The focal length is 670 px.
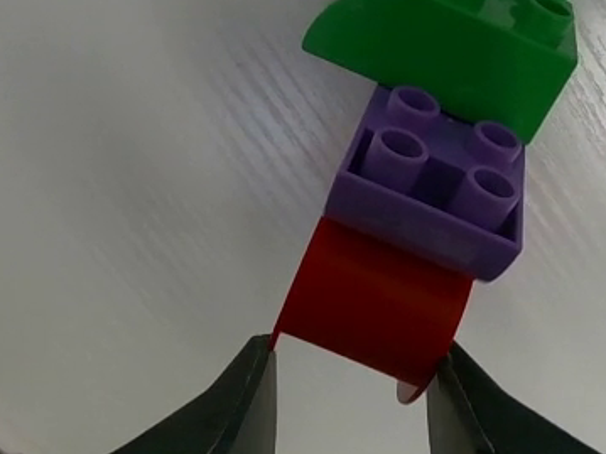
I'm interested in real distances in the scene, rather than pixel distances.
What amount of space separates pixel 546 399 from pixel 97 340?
144mm

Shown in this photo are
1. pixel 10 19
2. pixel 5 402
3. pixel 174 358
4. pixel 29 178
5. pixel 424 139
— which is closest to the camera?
pixel 424 139

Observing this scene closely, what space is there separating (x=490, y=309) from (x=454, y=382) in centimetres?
7.9

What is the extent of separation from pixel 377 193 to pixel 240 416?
40 millimetres

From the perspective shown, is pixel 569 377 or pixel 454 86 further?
pixel 569 377

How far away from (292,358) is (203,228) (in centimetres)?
5.0

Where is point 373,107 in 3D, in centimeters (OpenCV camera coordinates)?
(1.3, -2.2, 12.0)

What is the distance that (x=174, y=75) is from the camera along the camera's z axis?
6.83 inches

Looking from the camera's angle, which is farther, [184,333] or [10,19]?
[184,333]

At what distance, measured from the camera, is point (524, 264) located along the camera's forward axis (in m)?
0.175

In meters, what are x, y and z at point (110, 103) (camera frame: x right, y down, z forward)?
(-0.050, -0.032, 0.181)

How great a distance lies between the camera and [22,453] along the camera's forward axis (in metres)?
0.257

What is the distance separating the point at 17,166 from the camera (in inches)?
7.75

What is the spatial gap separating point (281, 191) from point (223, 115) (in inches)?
0.98

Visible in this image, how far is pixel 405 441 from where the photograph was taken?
0.213 metres

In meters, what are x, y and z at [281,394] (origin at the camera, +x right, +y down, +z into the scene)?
(-0.007, 0.054, 0.216)

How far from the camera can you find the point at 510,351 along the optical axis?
18.9 centimetres

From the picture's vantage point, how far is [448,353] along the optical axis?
0.125m

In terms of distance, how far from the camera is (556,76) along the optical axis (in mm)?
117

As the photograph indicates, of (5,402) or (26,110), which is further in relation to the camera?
(5,402)

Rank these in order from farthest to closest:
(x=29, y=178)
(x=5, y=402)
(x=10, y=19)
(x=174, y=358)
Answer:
(x=5, y=402) > (x=174, y=358) > (x=29, y=178) > (x=10, y=19)

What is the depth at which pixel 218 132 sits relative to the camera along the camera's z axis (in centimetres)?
17.8

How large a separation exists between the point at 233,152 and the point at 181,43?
0.099 ft
